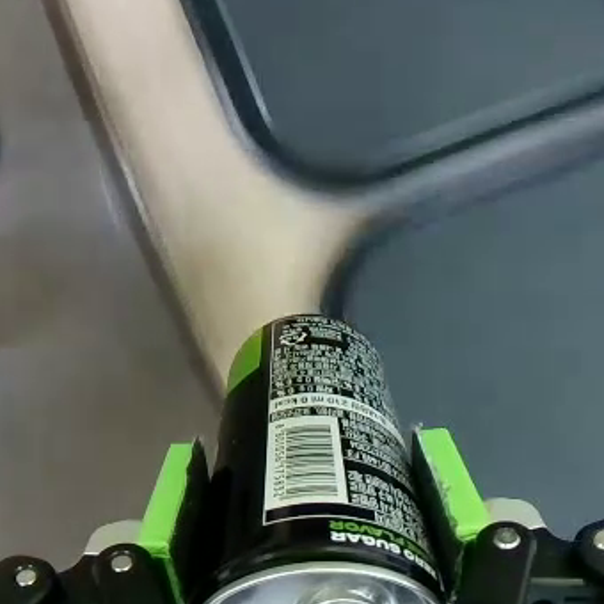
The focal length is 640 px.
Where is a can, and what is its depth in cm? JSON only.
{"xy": [320, 590], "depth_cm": 9.5}
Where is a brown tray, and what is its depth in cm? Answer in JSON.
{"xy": [36, 297], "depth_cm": 31.0}
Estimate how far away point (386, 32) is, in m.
0.276
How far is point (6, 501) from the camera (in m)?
0.352
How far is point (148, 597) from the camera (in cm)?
8.5
